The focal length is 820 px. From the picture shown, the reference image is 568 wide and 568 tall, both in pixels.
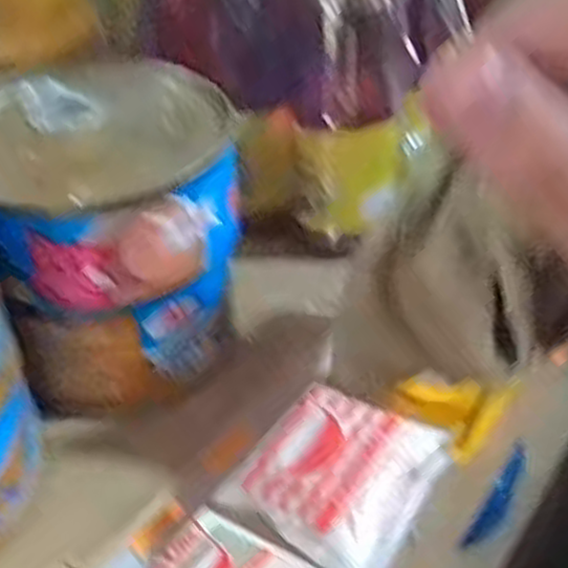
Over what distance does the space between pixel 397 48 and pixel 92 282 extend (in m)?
0.143

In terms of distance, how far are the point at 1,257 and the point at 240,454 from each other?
0.346 feet

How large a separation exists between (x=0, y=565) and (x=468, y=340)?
13.7 centimetres

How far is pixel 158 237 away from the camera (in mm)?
222

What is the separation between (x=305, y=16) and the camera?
0.294m

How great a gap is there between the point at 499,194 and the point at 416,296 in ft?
0.114

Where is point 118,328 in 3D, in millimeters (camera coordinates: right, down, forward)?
(-48, 14, 237)

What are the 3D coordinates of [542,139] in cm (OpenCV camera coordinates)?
(5.9, -3.2, 19.7)

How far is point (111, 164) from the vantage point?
245 millimetres

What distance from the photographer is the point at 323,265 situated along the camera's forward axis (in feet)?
1.060

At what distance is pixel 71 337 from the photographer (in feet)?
0.779

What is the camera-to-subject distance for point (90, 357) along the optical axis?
0.242 metres

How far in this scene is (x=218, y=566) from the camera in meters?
0.635

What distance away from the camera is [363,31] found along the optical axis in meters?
0.289

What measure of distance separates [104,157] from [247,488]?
462 mm

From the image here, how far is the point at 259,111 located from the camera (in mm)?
318

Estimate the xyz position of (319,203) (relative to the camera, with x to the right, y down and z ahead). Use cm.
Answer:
(1.3, -2.8, 31.2)
